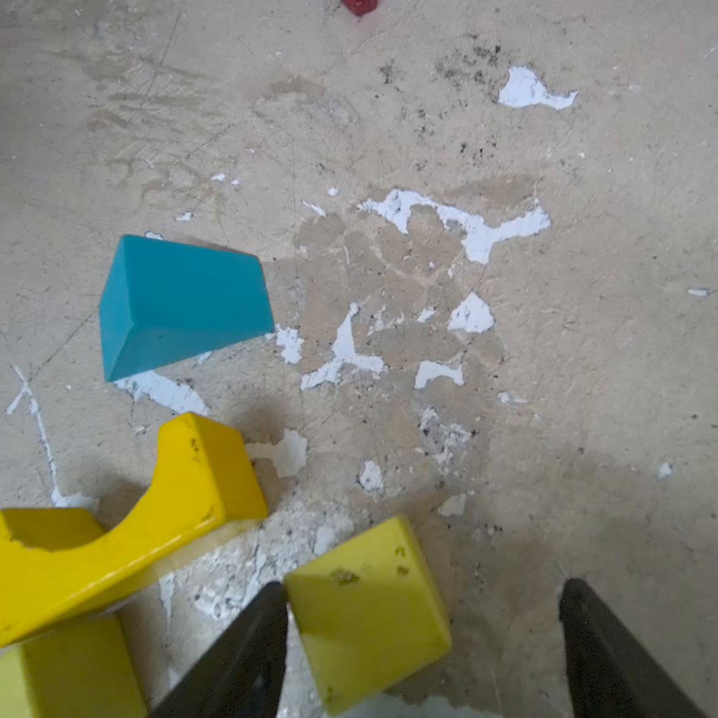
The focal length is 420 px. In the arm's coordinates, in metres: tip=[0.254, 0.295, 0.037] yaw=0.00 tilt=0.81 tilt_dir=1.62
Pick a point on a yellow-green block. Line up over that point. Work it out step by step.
Yellow-green block: at (363, 596)
Spot straight below the gripper: (417, 605)
Error right in the image ≈ -0.011 m
Error up in the image ≈ 0.002 m
Image right, in the arm's axes = (cos(yaw), sin(yaw)) = (cos(0.00), sin(0.00)) = (1.000, 0.000)
Image up, in the arm's axes = (-sin(yaw), cos(yaw)) = (0.000, 1.000)
Move = error right · image right + error up · image up = -0.011 · (1.000, 0.000) + 0.002 · (0.000, 1.000) = (-0.011, 0.002) m
New position = tip + move = (0.254, 0.295) + (-0.011, 0.002) = (0.243, 0.297) m
Distance to move = √((-0.011)² + 0.002²) = 0.011 m
Lined up before moving (within 0.02 m)? 0.011 < 0.02, so yes
